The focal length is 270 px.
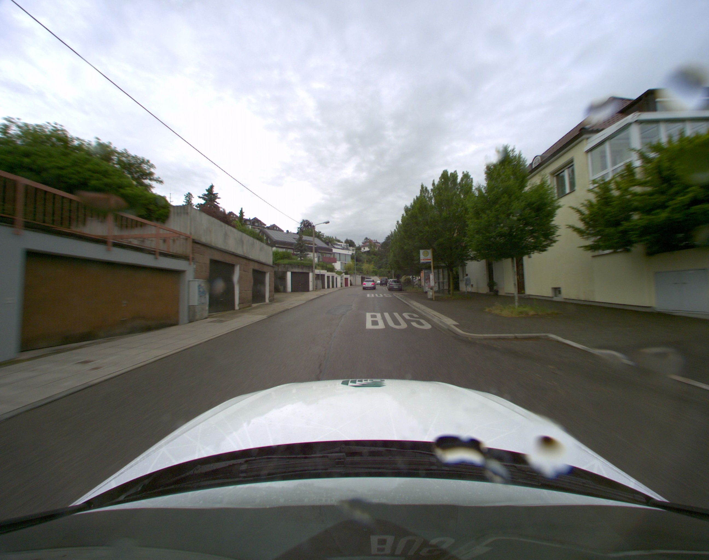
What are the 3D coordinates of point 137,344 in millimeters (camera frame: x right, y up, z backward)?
(-5284, -1542, -6307)

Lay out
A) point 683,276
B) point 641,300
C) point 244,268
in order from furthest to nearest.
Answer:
point 244,268
point 641,300
point 683,276

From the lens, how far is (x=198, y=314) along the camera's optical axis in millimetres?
10000

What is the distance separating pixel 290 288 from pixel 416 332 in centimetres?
2497

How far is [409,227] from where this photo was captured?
18388 millimetres

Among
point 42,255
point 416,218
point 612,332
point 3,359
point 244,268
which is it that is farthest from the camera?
point 416,218

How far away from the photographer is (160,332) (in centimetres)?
754

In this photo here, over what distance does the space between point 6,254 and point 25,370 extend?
2.28 meters

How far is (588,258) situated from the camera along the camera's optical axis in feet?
36.1

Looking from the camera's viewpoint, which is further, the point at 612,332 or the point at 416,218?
the point at 416,218

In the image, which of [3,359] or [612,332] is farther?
[612,332]

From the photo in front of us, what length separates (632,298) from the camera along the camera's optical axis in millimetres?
9192

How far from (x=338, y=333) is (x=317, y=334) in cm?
59

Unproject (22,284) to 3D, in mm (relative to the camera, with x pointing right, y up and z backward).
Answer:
(-6566, -117, -5172)

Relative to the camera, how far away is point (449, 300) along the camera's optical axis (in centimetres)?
1653

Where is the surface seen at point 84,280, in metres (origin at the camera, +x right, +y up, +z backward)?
(-6.77, -0.04, -6.54)

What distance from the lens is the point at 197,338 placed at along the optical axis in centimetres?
701

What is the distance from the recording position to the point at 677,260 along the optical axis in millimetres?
7885

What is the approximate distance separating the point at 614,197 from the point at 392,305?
1024 cm

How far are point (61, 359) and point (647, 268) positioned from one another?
15.7 metres

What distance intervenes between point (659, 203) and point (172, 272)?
14716 millimetres

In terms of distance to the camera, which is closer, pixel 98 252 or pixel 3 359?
pixel 3 359

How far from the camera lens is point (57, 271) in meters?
5.96
